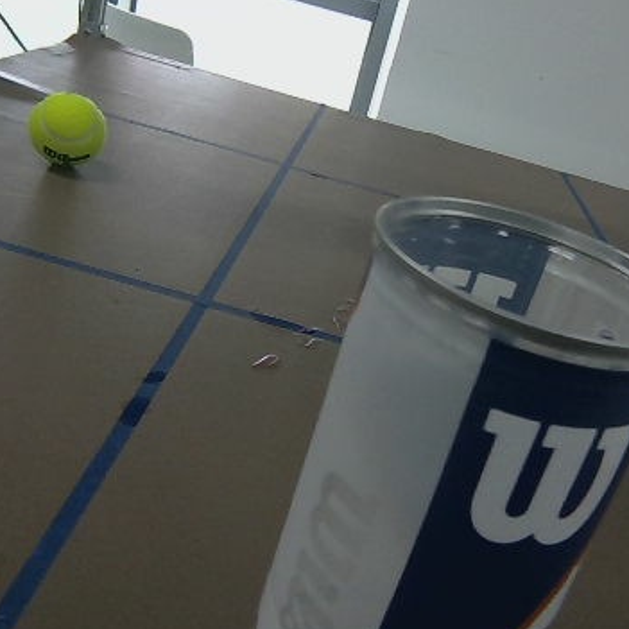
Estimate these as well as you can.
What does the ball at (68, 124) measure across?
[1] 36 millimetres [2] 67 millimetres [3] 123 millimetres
2
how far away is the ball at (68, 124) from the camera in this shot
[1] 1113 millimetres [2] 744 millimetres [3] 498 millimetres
2
